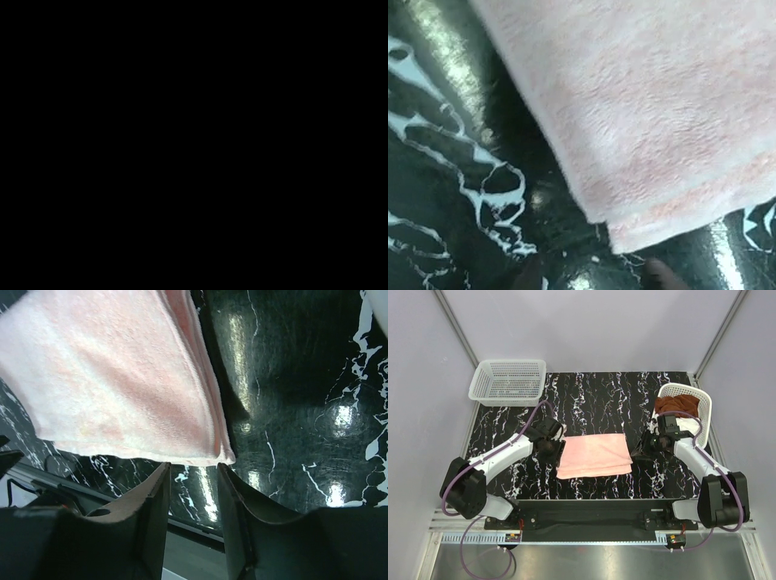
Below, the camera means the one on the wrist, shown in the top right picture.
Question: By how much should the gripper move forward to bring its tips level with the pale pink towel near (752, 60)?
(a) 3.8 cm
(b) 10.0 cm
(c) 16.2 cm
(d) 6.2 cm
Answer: (d) 6.2 cm

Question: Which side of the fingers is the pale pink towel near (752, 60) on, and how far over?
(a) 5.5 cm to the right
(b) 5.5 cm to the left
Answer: (a) 5.5 cm to the right

